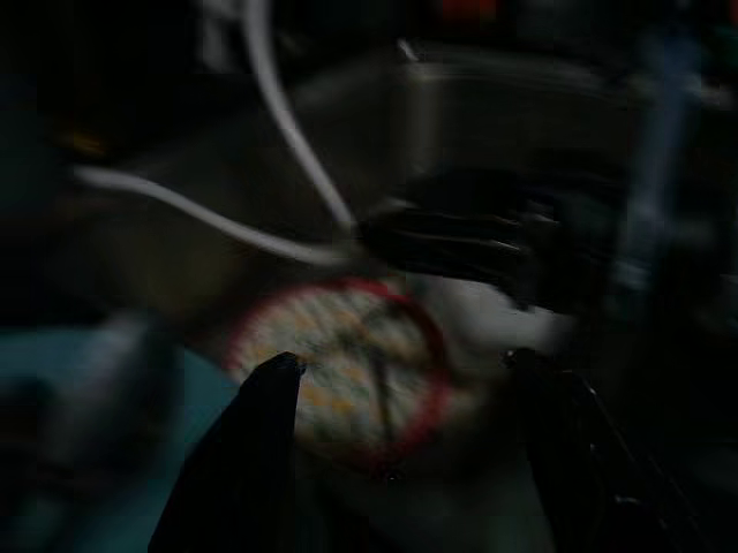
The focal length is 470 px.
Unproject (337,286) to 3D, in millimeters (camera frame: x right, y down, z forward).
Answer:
(-40, 10, 524)

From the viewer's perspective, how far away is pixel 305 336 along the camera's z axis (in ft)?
1.565

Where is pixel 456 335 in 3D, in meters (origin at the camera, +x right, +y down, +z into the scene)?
(0.083, 0.059, 0.470)

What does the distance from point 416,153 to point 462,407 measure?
34.9 centimetres

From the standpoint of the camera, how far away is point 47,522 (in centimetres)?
14.5

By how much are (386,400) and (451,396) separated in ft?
0.192

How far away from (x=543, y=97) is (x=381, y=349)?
343 mm

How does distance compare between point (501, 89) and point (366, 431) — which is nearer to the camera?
point (366, 431)

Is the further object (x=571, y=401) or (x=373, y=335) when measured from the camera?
(x=373, y=335)

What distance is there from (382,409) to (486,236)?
0.289 m

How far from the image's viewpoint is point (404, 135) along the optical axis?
60.8 cm

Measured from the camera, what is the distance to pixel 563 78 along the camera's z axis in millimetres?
520

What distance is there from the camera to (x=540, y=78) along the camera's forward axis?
0.532 metres

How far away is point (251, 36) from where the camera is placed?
0.312 metres

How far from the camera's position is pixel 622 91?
0.492 meters

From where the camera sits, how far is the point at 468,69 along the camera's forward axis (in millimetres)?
572

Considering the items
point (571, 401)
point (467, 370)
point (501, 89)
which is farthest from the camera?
point (501, 89)

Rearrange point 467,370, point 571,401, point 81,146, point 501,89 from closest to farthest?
point 571,401, point 81,146, point 467,370, point 501,89

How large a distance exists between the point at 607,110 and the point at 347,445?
437mm

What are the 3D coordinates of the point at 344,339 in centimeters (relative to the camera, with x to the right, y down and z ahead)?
(-2.9, 6.3, 47.6)

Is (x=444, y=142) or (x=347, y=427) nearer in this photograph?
(x=347, y=427)

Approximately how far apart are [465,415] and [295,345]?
0.177 meters

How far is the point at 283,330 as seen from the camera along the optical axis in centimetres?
48.1
